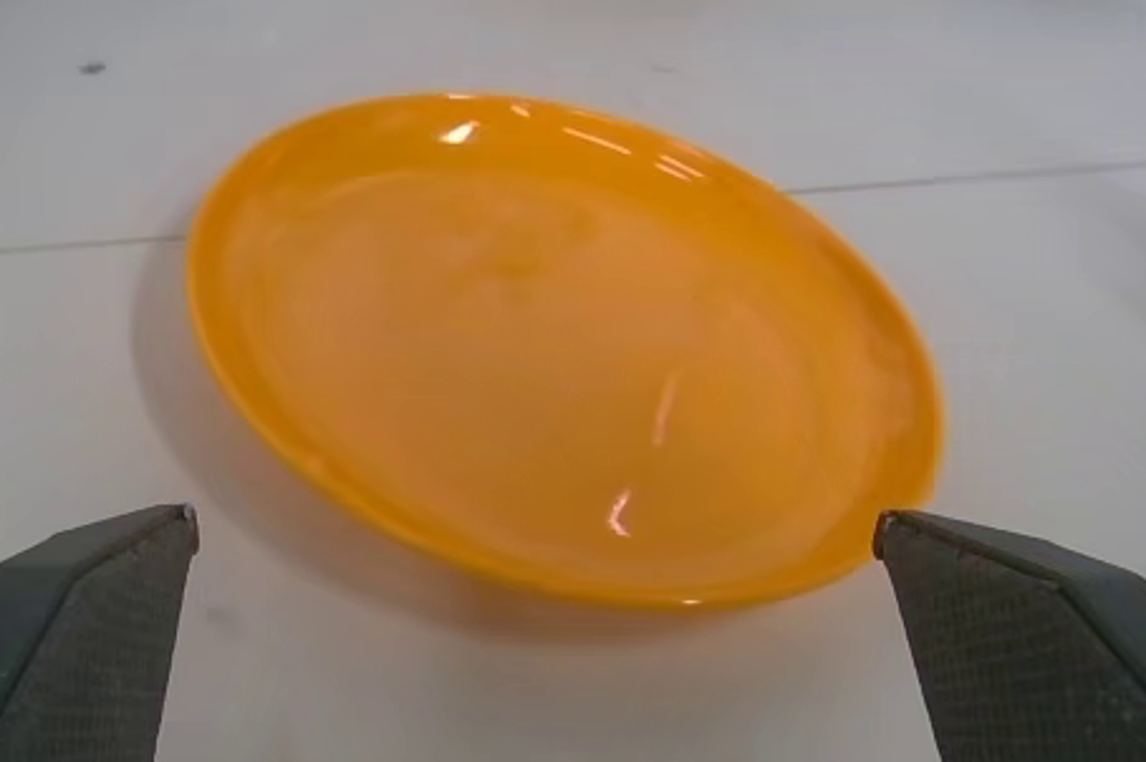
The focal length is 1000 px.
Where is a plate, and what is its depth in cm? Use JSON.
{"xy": [541, 334], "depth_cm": 26.3}
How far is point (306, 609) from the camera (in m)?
0.194
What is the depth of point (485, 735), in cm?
18.4
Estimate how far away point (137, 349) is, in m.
0.238
